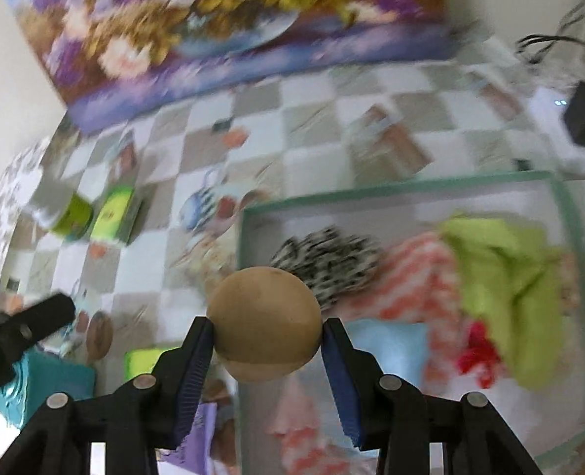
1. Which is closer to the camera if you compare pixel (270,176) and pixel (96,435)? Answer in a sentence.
It's pixel (96,435).
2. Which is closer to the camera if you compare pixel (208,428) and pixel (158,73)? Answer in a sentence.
It's pixel (208,428).
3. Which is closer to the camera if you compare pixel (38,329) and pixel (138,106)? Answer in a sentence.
It's pixel (38,329).
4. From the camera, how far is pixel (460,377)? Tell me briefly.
Around 7.1 inches.
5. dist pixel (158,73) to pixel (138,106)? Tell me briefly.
About 2.6 inches.
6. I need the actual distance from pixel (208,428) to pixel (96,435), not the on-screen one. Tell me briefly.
Estimated: 6.1 inches.
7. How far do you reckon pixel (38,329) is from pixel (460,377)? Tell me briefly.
roughly 10.2 inches
